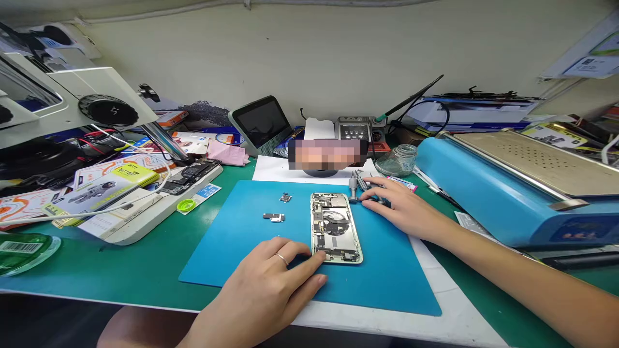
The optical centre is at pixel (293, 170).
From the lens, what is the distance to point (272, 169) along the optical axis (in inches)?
14.69

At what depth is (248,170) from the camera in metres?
0.39

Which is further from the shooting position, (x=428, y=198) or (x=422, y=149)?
(x=422, y=149)

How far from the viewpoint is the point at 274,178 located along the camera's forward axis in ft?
1.18

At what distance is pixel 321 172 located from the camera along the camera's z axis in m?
0.37

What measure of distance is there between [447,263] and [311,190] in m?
0.24

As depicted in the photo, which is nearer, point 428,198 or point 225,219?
point 225,219

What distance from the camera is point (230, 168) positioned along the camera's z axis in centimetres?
40.0

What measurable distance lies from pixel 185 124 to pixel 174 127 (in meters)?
0.07

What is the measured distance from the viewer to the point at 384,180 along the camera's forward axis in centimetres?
28.5

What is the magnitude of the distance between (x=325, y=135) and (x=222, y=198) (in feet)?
1.06

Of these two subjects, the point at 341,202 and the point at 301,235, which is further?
the point at 341,202

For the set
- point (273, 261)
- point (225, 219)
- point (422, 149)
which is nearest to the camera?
point (273, 261)

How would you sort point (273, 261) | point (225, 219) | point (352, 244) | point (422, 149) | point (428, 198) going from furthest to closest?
point (422, 149)
point (428, 198)
point (225, 219)
point (352, 244)
point (273, 261)

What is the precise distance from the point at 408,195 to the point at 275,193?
9.09 inches

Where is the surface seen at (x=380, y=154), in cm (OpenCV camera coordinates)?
(21.7, -5.2, 38.2)

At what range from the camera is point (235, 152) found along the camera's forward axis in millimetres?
386

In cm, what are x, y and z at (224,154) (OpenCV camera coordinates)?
(-17.6, -5.4, 39.3)

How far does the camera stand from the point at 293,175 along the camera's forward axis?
0.36 meters

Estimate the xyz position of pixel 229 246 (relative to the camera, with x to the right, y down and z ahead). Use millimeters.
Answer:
(-99, 157, 237)

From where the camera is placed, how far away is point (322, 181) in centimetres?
34.5

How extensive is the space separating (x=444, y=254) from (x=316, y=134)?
1.229 feet

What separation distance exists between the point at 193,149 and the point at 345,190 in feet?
1.32
